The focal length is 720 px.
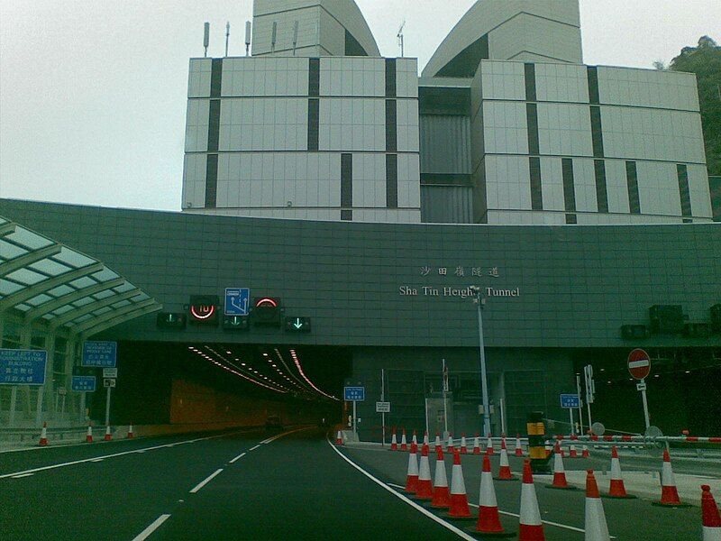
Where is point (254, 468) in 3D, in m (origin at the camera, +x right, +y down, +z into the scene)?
(-2.74, 5.13, 18.70)

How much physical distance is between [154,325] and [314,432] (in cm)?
2578

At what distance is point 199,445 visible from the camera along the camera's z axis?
3141 centimetres

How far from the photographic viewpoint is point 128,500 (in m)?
11.2

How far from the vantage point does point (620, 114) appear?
6328cm

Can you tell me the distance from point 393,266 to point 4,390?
26.7m

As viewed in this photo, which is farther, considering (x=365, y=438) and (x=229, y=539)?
(x=365, y=438)

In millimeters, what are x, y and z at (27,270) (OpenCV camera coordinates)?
(-12167, 16, 26375)

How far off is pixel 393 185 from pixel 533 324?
17551 millimetres

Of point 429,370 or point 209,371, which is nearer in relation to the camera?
point 429,370

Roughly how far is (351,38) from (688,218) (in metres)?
39.2

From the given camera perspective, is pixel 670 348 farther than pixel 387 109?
No

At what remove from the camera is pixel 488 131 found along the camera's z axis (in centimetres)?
6094

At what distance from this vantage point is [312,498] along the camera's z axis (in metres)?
12.3

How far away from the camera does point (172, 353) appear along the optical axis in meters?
52.8

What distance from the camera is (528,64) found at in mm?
63531

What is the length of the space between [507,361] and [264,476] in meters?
36.0

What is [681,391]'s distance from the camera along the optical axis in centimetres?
6153

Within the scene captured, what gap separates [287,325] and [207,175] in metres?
18.9

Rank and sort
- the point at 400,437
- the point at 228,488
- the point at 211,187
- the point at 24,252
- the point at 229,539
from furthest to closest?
the point at 211,187, the point at 400,437, the point at 24,252, the point at 228,488, the point at 229,539

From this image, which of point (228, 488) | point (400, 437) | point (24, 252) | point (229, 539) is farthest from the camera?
point (400, 437)

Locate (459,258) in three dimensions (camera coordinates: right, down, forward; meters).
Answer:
(6.87, -0.85, 50.25)

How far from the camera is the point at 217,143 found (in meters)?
60.8
